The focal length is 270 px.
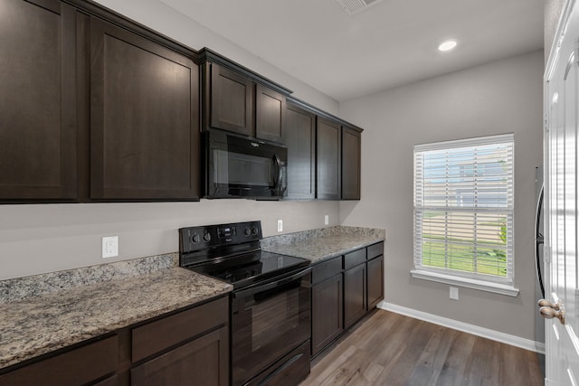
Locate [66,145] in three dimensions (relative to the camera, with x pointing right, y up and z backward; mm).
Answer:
(-1030, 217, -1258)

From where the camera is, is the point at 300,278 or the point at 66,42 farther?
the point at 300,278

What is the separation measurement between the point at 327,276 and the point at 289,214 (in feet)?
2.79

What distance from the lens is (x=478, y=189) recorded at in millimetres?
2859

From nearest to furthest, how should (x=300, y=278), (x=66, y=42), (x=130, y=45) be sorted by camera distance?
(x=66, y=42), (x=130, y=45), (x=300, y=278)

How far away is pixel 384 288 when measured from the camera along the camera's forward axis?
3.47 m

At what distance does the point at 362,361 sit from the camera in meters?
2.41

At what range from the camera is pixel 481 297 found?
2812 millimetres

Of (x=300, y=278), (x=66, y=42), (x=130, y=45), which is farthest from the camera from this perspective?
(x=300, y=278)

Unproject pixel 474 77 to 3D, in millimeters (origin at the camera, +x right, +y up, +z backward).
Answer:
(1932, 1210, -2844)

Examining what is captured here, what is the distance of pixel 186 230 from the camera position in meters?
2.02

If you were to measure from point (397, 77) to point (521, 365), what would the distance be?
118 inches

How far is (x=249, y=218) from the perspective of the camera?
258 cm

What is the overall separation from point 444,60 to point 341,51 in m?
1.05

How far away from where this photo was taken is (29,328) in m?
1.05

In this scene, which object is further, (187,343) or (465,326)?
(465,326)

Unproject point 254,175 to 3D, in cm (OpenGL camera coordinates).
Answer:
(-27, 13, -210)

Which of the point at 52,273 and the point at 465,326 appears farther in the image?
the point at 465,326

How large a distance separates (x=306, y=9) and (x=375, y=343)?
9.86ft

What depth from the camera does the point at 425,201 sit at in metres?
3.21

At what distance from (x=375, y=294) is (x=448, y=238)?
1055mm

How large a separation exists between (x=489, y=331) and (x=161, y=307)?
3148mm

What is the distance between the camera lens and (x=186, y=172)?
5.68ft
